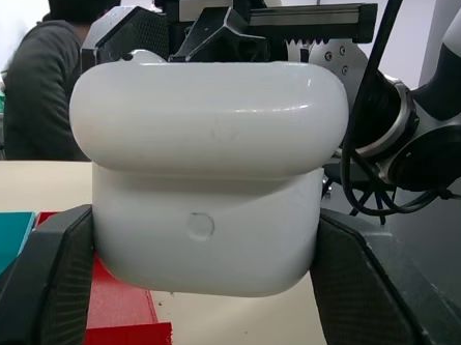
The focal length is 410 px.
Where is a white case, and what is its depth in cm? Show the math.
Position in the image: (206, 187)
Edge pixels: (207, 293), (209, 63)
Size in the image = √((209 − 207)² + (293 − 63)²) = 230 px
Actual size ≈ 4.9 cm
Depth = focal length × actual size / size in the image = 410 × 4.9 / 230 = 8.7 cm
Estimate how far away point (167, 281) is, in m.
0.091
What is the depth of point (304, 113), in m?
0.073
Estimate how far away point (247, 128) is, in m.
0.073
